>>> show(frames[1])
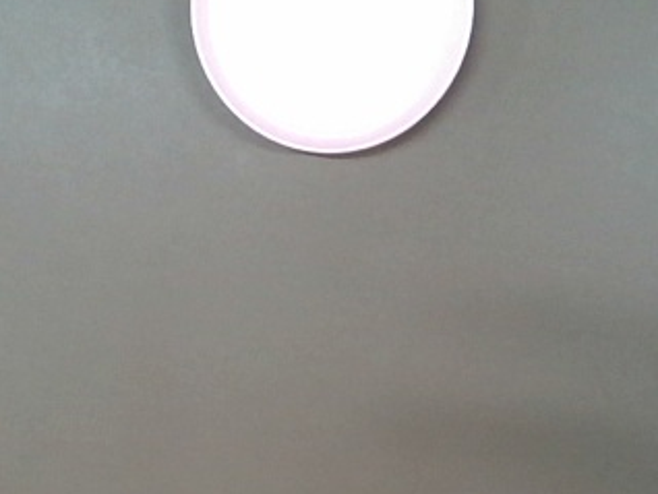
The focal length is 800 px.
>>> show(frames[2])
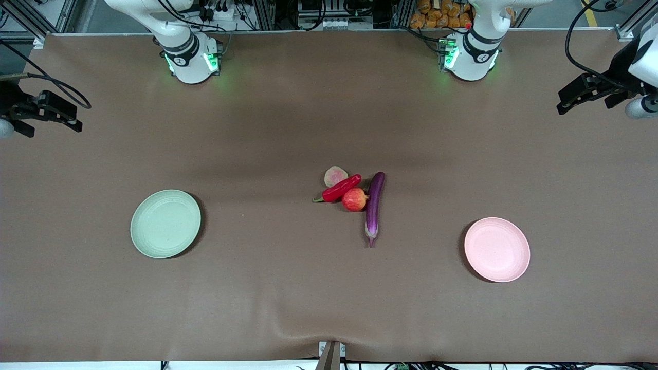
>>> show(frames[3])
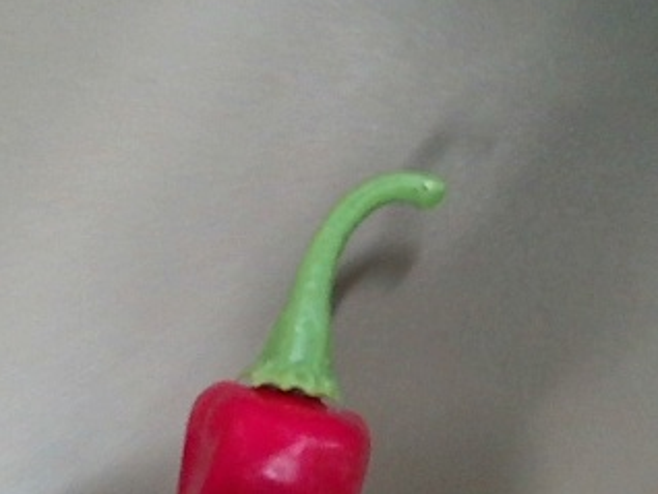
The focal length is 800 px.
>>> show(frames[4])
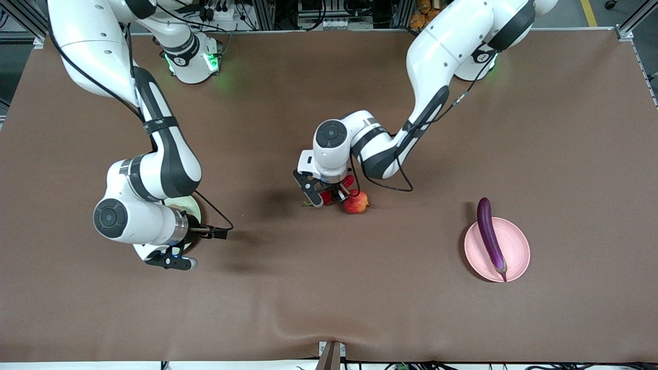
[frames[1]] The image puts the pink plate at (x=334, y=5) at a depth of 23.5 in.
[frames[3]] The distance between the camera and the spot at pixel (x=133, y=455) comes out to 7.8 in.
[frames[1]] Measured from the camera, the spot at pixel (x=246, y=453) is 25.3 in away.
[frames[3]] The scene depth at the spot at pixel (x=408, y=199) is 6.9 in.
